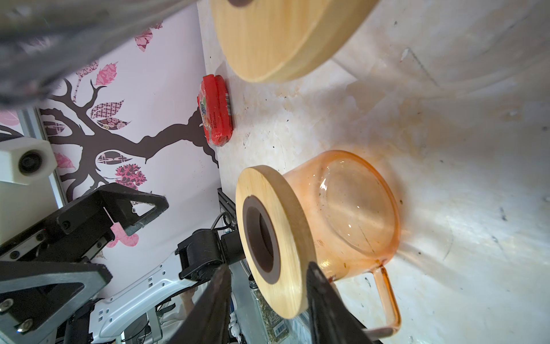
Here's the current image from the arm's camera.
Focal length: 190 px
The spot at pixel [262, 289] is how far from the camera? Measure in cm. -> About 15.2 cm
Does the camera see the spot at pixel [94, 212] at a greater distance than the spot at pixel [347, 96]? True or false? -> True
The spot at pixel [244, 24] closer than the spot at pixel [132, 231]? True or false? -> True
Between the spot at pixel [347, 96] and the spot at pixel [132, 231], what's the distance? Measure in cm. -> About 29.4 cm
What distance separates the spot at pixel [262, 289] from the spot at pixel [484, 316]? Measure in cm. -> About 13.8 cm
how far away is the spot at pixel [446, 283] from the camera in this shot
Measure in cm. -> About 12.9 cm
